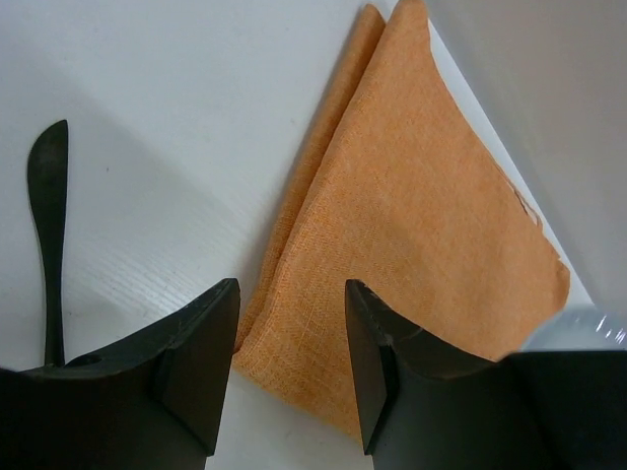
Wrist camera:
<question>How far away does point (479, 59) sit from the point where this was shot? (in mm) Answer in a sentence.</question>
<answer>Seen from the camera, point (479, 59) lies at a depth of 518 millimetres.</answer>
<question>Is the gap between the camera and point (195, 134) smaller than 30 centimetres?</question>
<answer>yes</answer>
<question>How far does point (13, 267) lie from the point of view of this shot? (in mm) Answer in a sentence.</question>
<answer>In this image, the depth of point (13, 267) is roughly 161 millimetres.</answer>
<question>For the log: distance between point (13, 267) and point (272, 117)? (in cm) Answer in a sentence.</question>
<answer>The distance of point (13, 267) from point (272, 117) is about 17.5 centimetres.</answer>
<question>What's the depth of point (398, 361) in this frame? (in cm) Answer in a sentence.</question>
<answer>Point (398, 361) sits 7.4 centimetres from the camera.</answer>
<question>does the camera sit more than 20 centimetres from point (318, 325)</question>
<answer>yes</answer>
